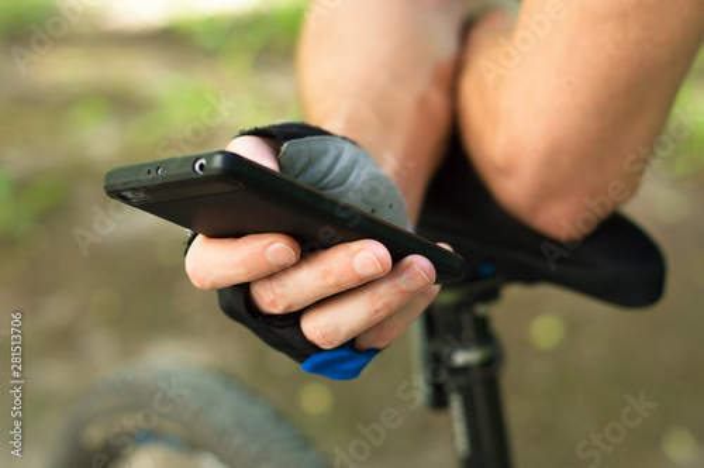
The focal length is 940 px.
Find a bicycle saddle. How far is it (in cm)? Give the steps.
Location: (534, 251)
Endpoints: (427, 203), (661, 288)
Span in pixels = √((661 − 427)² + (288 − 203)²) = 249 px
Real span ≈ 12.9 cm
Depth = focal length × real span ÷ span in pixels = 940 × 12.9 ÷ 249 = 48.7 cm
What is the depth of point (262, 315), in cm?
38.4
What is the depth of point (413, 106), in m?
0.508
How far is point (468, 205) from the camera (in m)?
0.498
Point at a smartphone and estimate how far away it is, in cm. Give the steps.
Location: (259, 207)
Endpoints: (110, 171), (462, 258)
Span in pixels = √((462 − 110)² + (258 − 171)²) = 363 px
Real span ≈ 13.3 cm
Depth = focal length × real span ÷ span in pixels = 940 × 13.3 ÷ 363 = 34.4 cm
